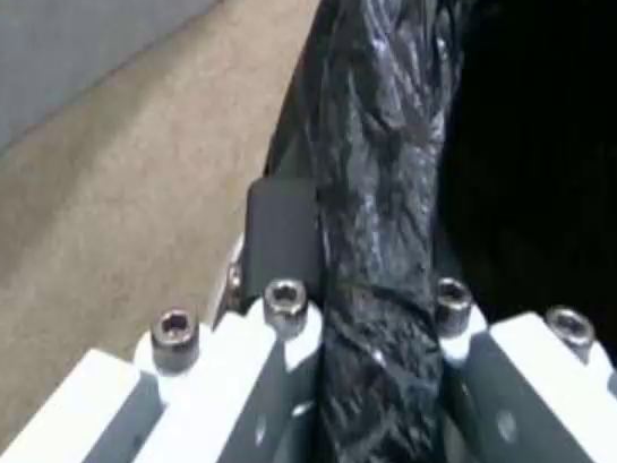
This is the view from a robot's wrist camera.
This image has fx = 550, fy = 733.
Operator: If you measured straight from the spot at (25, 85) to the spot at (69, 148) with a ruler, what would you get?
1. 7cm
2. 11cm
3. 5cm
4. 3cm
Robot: 1.
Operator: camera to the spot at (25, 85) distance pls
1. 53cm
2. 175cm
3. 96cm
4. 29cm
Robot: 1.
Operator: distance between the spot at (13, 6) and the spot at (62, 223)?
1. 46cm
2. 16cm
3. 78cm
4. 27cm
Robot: 2.
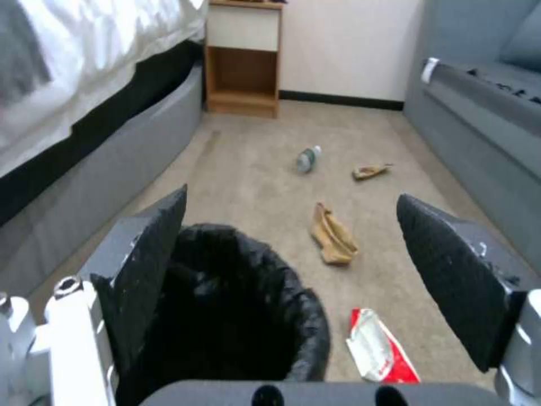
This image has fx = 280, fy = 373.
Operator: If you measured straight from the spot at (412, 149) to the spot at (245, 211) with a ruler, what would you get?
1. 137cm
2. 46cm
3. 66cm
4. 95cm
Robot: 4.
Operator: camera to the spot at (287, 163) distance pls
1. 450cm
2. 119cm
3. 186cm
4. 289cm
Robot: 2.
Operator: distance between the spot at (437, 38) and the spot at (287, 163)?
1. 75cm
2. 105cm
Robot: 2.
